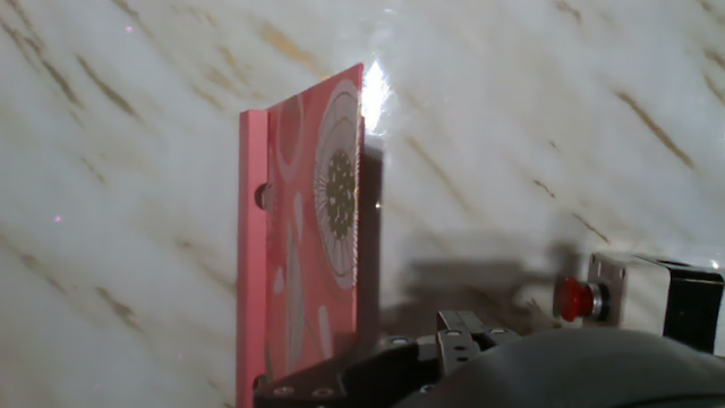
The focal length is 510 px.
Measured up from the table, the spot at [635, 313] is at 7.2 centimetres.
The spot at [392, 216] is 0.0 centimetres above the table.
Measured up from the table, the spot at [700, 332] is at 7.1 centimetres.
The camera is 43.5 centimetres above the table.
